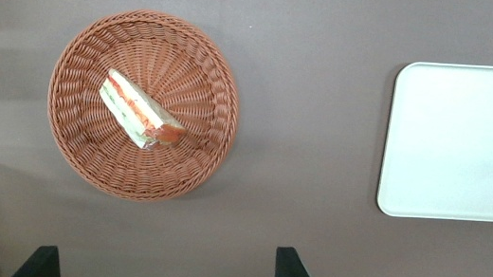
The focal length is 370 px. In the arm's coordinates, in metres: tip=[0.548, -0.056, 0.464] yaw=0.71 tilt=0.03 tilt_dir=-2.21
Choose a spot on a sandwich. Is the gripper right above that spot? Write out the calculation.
Sandwich: at (140, 110)
Where the gripper would land: (196, 119)
Offset right in the image ≈ -0.075 m
Offset up in the image ≈ 0.026 m
Image right, in the arm's axes = (cos(yaw), sin(yaw)) = (cos(0.71), sin(0.71)) = (0.758, 0.652)
Image up, in the arm's axes = (-sin(yaw), cos(yaw)) = (-0.652, 0.758)
Move = offset right × image right + offset up × image up = -0.075 × (0.758, 0.652) + 0.026 × (-0.652, 0.758) = (-0.074, -0.029) m
Goal = tip + move = (0.548, -0.056) + (-0.074, -0.029) = (0.474, -0.085) m
Length of the move = √((-0.074)² + (-0.029)²) = 0.079 m
Lined up (within 0.02 m)? 0.079 ≥ 0.02, so no
